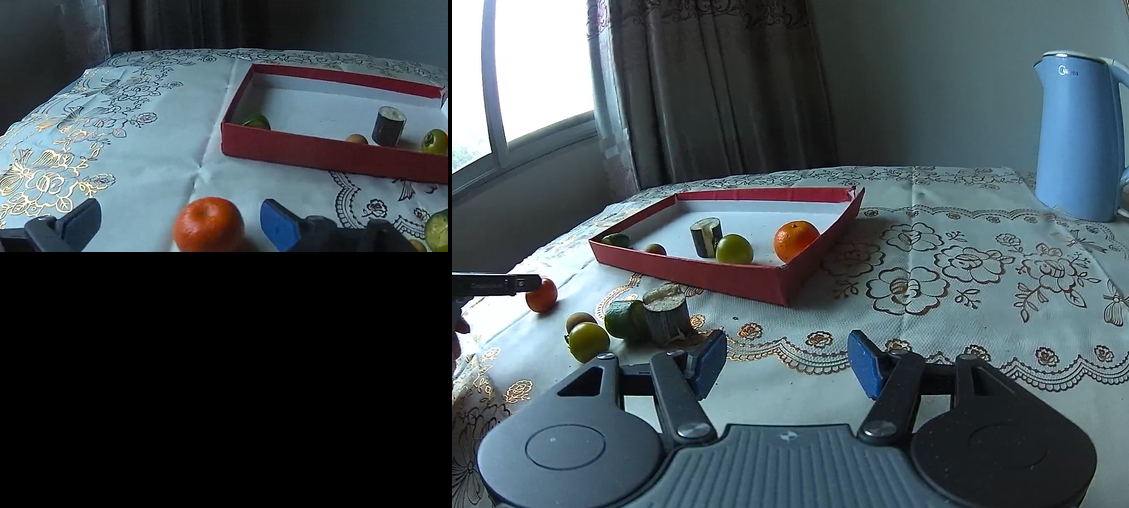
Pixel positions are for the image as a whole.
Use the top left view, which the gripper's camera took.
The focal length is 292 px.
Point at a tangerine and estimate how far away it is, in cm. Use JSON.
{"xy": [208, 231], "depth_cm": 16.2}
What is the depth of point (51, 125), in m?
0.365
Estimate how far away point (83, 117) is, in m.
0.375
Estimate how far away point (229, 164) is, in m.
0.263
